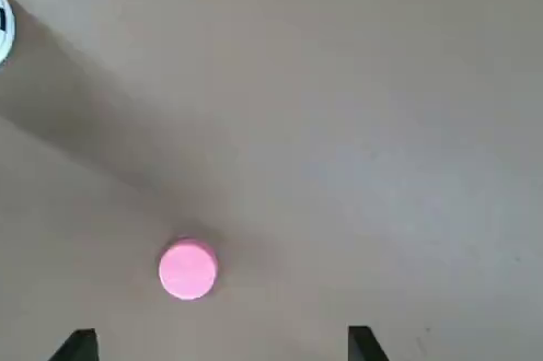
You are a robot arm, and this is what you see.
If we only count the gripper's forward direction, how far is the pink cap from the fingertips?
~13.2 cm

So if I just push forward from here, do I pass within 3 cm of the pink cap?
nope

